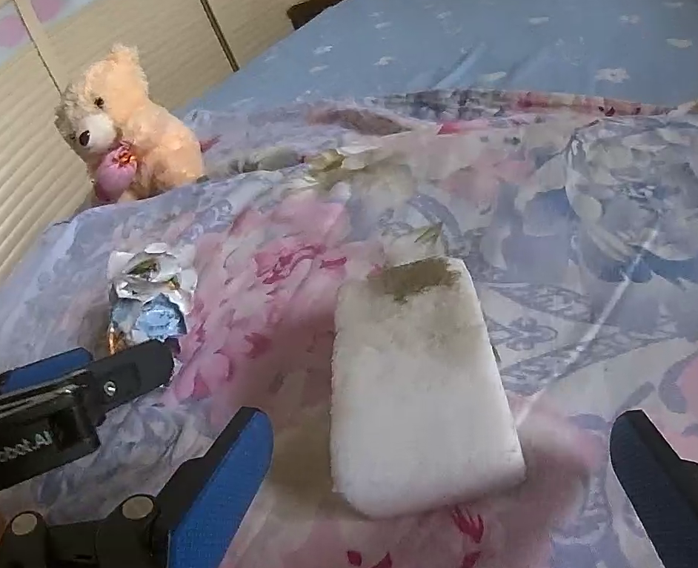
[request] What distance separates the surface at <633, 397> from the camera (cm)? Roughly is fine.
[reply] 11 centimeters.
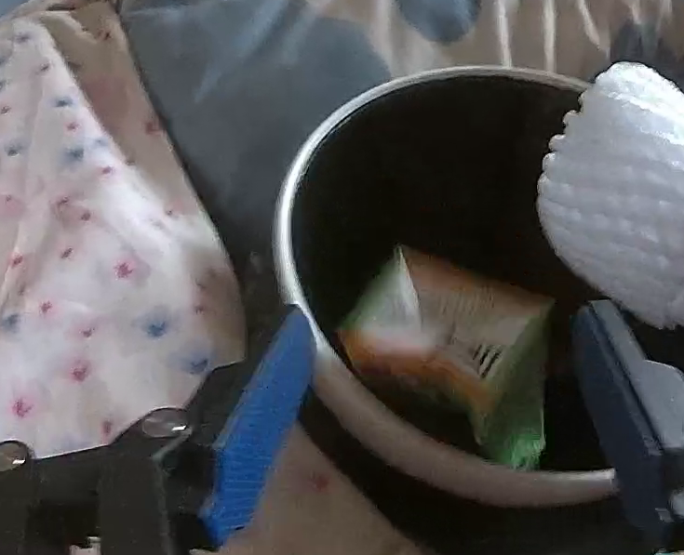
[request] What distance separates the surface at <54, 292> from the camera (cm)? Roughly is fine.
[reply] 20 centimeters.
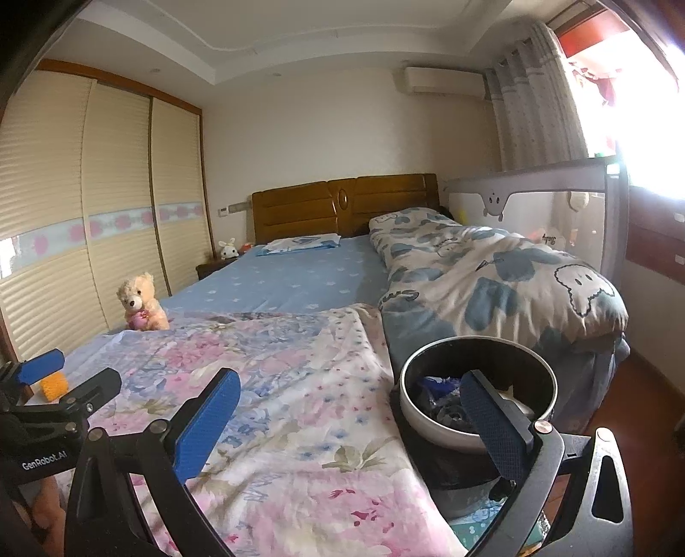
[request] What distance separates the surface at <208, 146> from the camera (cm)? Roughly is fine.
[reply] 222 centimeters.
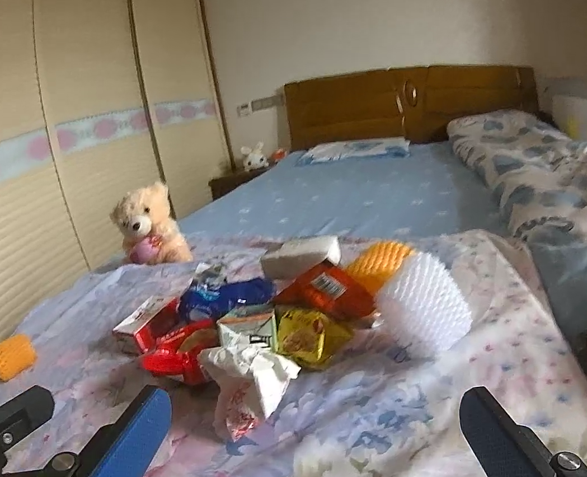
[request] What distance separates the surface at <438, 178> from the camera (cm)? Roughly is fine.
[reply] 124 centimeters.
